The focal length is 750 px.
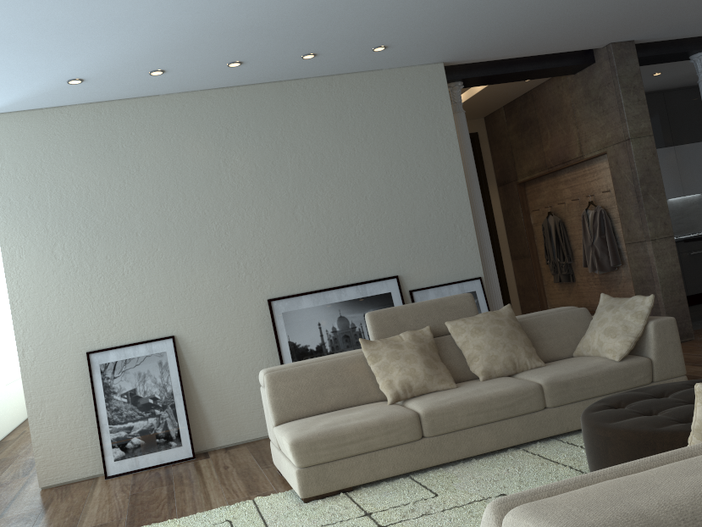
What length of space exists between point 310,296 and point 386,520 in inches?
118

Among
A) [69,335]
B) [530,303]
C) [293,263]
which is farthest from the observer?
[530,303]

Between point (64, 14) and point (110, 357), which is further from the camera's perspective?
point (110, 357)

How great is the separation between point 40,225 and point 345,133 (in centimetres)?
268

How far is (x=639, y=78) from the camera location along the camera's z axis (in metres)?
7.45

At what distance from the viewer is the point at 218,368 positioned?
20.5 ft

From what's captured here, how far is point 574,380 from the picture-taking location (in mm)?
4606

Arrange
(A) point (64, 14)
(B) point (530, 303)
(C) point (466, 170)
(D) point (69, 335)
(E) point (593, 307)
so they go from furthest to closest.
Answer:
(B) point (530, 303)
(E) point (593, 307)
(C) point (466, 170)
(D) point (69, 335)
(A) point (64, 14)

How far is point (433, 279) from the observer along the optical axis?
677cm

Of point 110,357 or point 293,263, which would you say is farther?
point 293,263

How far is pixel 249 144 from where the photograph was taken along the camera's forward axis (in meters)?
6.43

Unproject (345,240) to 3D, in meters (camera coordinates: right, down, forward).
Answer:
(-0.05, -0.21, 6.59)

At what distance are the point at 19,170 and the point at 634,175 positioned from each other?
563cm

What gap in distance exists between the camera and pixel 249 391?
6297 millimetres

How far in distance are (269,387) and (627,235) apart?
15.0 ft

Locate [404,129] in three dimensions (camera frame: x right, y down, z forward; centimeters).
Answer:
(48, -122, 679)

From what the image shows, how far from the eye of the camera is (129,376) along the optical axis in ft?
19.7

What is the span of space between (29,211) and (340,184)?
8.51 feet

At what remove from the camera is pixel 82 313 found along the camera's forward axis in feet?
19.7

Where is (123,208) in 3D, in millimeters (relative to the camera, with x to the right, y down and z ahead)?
(-1877, -457, 6129)

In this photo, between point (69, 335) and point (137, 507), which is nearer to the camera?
point (137, 507)

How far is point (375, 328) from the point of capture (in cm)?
506

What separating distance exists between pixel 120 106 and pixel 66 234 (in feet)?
3.77
